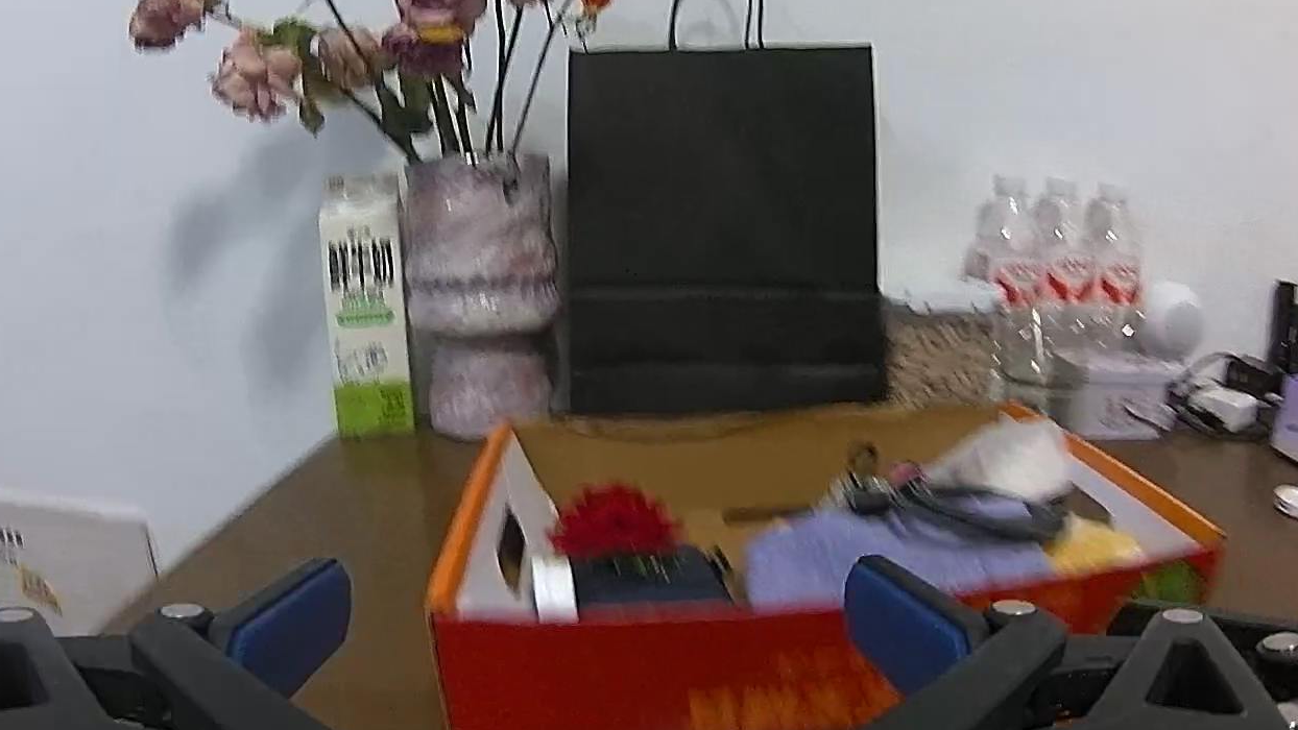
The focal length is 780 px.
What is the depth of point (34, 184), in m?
0.784
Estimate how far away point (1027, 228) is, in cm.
65.9
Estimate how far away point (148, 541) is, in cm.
87.1
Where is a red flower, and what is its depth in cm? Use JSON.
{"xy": [607, 521], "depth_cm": 33.6}
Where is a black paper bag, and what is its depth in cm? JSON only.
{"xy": [723, 173], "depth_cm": 60.8}
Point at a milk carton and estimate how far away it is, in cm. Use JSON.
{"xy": [358, 211], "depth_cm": 65.8}
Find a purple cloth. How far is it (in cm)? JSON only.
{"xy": [799, 564], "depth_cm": 34.4}
